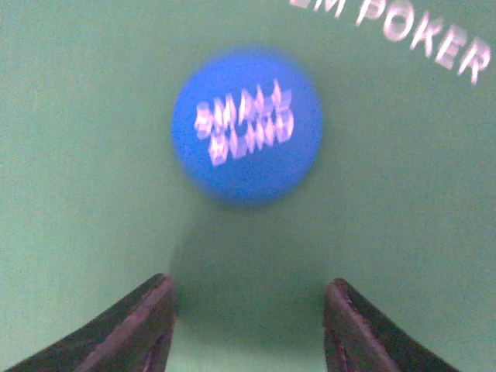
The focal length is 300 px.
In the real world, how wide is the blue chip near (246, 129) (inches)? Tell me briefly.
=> It's about 1.9 inches across.
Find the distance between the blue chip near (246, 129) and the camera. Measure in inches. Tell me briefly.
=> I'd estimate 3.5 inches.
